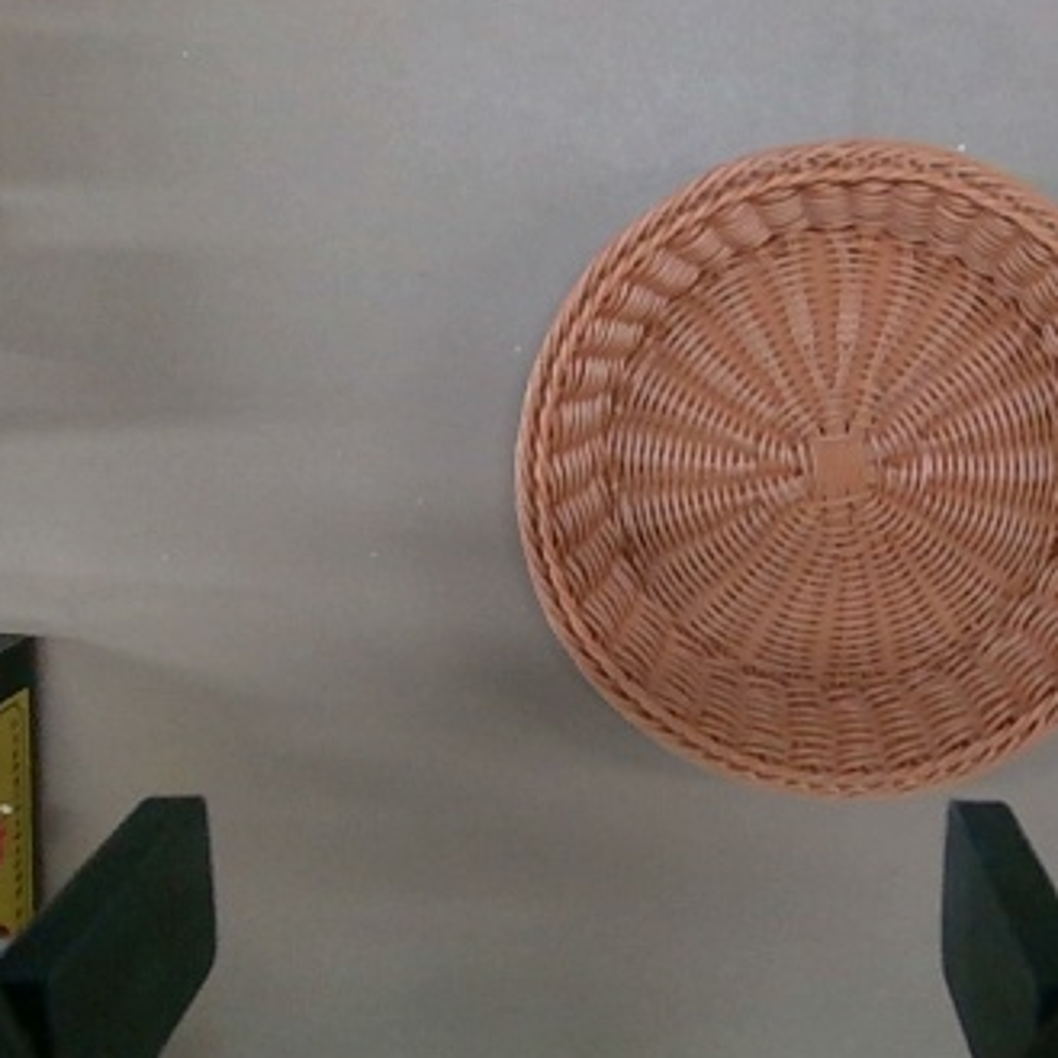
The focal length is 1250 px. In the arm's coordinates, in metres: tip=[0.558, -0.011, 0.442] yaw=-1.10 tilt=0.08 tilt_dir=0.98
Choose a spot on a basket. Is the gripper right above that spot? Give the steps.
Basket: at (850, 467)
Going straight down, the gripper lands at: (686, 442)
Offset right in the picture ≈ 0.077 m
Offset up in the picture ≈ -0.012 m
Picture right, in the arm's axes = (cos(yaw), sin(yaw)) = (cos(-1.10), sin(-1.10)) = (0.454, -0.891)
Picture up, in the arm's axes = (-sin(yaw), cos(yaw)) = (0.891, 0.454)
Move = offset right · picture right + offset up · picture up = 0.077 · (0.454, -0.891) + (-0.012) · (0.891, 0.454) = (0.024, -0.074) m
Target = tip + move = (0.558, -0.011) + (0.024, -0.074) = (0.582, -0.085) m
Length of the move = √(0.024² + (-0.074)²) = 0.078 m
Lined up (within 0.02 m)? 0.078 ≥ 0.02, so no
